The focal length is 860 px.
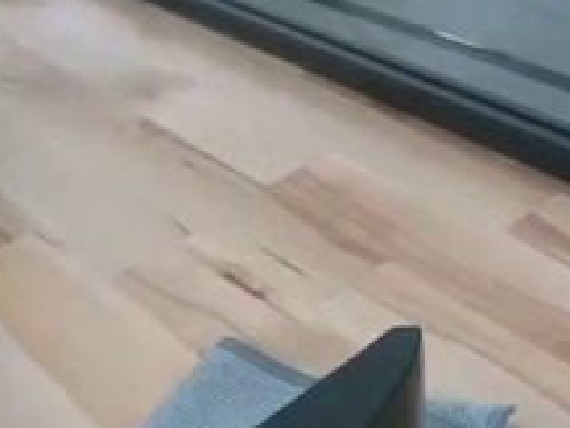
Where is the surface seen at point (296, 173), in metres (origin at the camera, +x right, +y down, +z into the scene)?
(0.008, -0.021, 0.446)

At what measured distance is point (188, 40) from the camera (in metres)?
0.61

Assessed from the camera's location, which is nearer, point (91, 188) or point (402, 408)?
point (402, 408)

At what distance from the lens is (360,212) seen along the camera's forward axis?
40.8cm

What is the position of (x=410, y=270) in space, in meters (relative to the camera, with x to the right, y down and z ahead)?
(0.054, 0.024, 0.366)

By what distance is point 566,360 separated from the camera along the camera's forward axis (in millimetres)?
306

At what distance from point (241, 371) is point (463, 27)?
7.906 feet

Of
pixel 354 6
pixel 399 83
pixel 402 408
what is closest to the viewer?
pixel 402 408

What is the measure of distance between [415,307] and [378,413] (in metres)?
0.27

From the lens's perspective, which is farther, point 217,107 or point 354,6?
point 354,6

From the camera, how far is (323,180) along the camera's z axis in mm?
437

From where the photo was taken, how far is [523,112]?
0.44 metres

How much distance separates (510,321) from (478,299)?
0.02m

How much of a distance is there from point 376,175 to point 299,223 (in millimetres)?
50

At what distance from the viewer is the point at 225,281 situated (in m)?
0.39

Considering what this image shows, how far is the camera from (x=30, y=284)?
0.41 metres

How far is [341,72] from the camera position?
0.52 m

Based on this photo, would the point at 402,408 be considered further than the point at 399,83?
No

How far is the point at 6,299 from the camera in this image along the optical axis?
0.40 m

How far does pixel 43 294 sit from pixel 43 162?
0.391 feet

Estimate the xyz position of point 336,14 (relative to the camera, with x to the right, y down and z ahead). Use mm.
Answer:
(172, -640, 2785)

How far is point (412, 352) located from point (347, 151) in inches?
14.26

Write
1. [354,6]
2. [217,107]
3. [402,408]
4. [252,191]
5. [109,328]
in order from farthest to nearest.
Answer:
1. [354,6]
2. [217,107]
3. [252,191]
4. [109,328]
5. [402,408]
